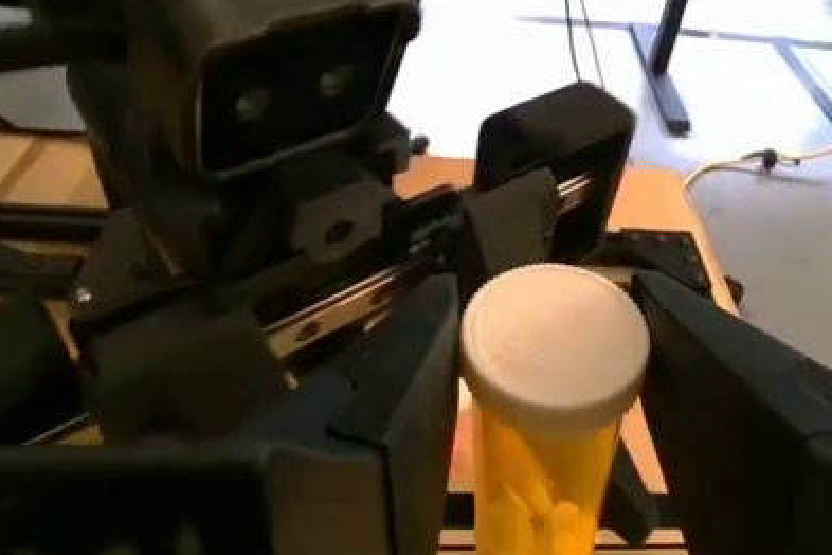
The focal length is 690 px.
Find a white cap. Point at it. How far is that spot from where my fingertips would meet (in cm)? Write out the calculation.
Where the fingertips would meet: pixel (556, 299), depth ~ 10.9 cm
White cap: pixel (553, 323), depth ~ 9.5 cm
Forward = object depth - fingertip depth = 9.5 - 10.9 = -1.4 cm
Right of the fingertips ~ -0.2 cm
Down from the fingertips ~ 0.1 cm
Straight-line distance = sqrt(forward**2 + right**2 + down**2) = sqrt((-1.4)**2 + (-0.2)**2 + 0.1**2) = 1.4 cm
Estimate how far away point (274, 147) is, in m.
0.142
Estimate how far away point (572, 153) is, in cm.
18.1
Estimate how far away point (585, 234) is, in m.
0.194
